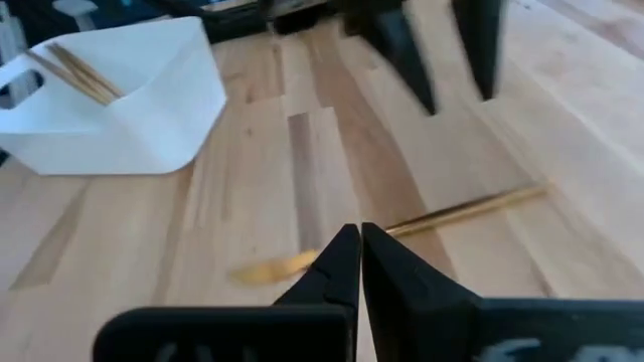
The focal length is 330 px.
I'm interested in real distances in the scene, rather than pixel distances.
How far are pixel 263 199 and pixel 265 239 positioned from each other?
3.7 centimetres

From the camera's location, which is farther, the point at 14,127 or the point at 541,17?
the point at 541,17

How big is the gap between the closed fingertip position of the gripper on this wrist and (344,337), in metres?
0.074

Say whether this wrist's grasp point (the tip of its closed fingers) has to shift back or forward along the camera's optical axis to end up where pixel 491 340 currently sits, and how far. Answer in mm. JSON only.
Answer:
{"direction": "back", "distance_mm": 73}

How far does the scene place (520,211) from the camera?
204 millimetres

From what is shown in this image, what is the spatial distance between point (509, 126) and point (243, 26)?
379 mm

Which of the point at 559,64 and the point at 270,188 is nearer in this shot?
the point at 270,188

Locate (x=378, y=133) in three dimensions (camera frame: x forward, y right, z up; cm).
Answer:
(27.8, 4.3, 4.1)

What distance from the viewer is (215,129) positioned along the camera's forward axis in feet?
1.064

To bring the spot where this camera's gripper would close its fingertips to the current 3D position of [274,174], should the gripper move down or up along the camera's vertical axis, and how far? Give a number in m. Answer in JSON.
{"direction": "up", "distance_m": 0.024}

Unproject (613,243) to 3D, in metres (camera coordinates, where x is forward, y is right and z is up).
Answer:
(0.180, 0.159, -0.035)

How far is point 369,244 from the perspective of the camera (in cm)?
8.7

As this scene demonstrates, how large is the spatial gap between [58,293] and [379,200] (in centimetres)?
23.3

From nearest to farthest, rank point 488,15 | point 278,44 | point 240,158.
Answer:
1. point 488,15
2. point 240,158
3. point 278,44

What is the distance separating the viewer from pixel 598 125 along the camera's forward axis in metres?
0.239

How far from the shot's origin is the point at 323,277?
0.068 meters

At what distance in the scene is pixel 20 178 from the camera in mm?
328

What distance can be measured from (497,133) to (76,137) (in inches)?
13.31

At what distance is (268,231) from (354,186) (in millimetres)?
70

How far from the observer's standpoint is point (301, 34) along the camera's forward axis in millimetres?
439

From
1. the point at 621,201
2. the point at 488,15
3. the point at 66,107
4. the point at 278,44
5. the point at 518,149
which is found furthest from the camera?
the point at 278,44

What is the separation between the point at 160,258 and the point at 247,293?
7.6 centimetres

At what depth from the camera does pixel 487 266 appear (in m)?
0.184

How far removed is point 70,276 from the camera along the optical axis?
23.3cm

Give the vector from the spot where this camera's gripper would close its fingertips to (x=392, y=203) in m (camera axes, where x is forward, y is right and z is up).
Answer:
(0.117, 0.034, 0.003)

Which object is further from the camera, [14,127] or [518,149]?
[14,127]

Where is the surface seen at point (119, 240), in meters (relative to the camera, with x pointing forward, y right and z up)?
(0.248, -0.160, -0.046)
